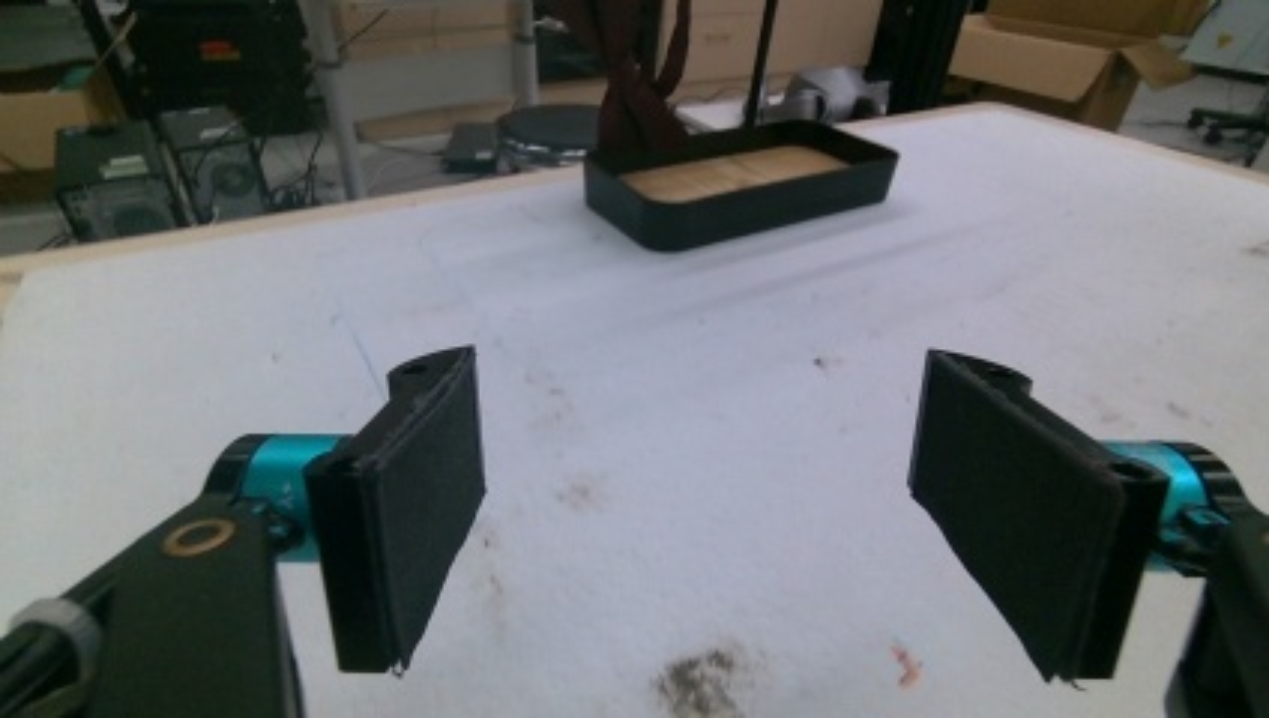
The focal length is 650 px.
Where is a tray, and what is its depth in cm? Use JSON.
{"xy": [710, 207], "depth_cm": 36.0}
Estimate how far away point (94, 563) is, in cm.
18.8
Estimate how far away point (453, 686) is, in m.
0.164
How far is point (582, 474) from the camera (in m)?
0.225
